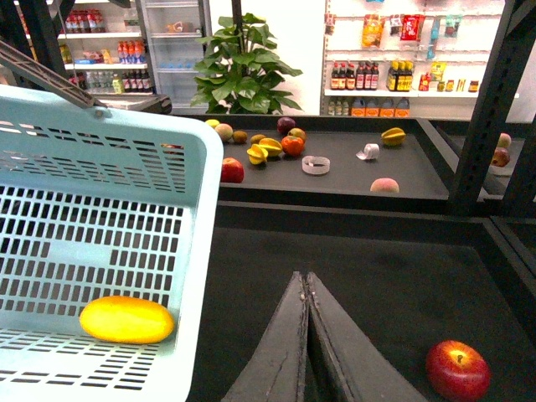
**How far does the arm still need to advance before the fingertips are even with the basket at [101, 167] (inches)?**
12.5 in

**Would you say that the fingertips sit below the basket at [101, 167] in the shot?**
yes

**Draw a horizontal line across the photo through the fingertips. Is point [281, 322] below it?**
yes

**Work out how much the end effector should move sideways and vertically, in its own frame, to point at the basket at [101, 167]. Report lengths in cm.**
left 22.4 cm, down 10.3 cm

